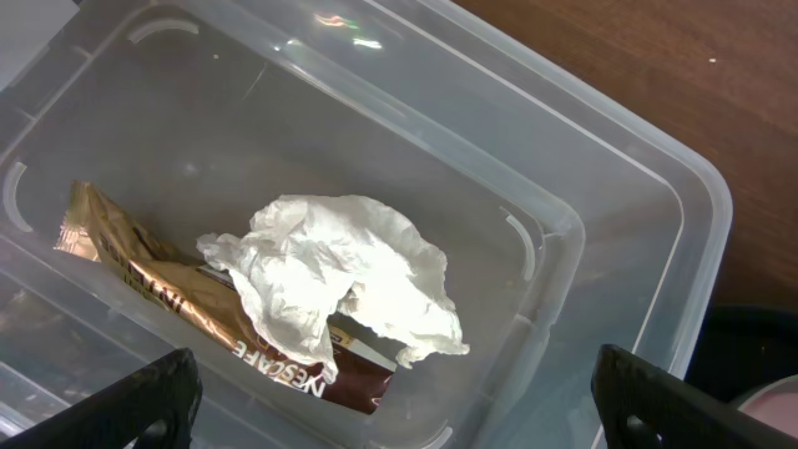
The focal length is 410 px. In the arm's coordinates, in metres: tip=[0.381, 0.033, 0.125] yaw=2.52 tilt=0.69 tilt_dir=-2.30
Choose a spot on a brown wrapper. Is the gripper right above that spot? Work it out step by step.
Brown wrapper: at (104, 236)
Going straight down, the gripper lands at: (377, 342)
Error right in the image ≈ -0.129 m
Error up in the image ≈ 0.048 m
Image right, in the arm's axes = (cos(yaw), sin(yaw)) = (cos(2.52), sin(2.52)) = (-0.813, 0.582)
Image up, in the arm's axes = (-sin(yaw), cos(yaw)) = (-0.582, -0.813)
Move = error right · image right + error up · image up = -0.129 · (-0.813, 0.582) + 0.048 · (-0.582, -0.813) = (0.077, -0.114) m
Target = tip + move = (0.381, 0.033) + (0.077, -0.114) = (0.458, -0.081) m
Distance to move = √(0.077² + (-0.114)²) = 0.138 m
Lined up (within 0.02 m)? 0.138 ≥ 0.02, so no
